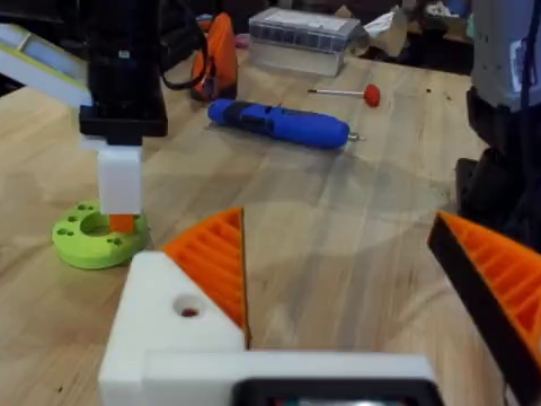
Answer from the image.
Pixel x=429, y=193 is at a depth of twenty-one inches.
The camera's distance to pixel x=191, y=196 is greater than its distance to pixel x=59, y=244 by four inches.
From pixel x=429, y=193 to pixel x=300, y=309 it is ten inches.
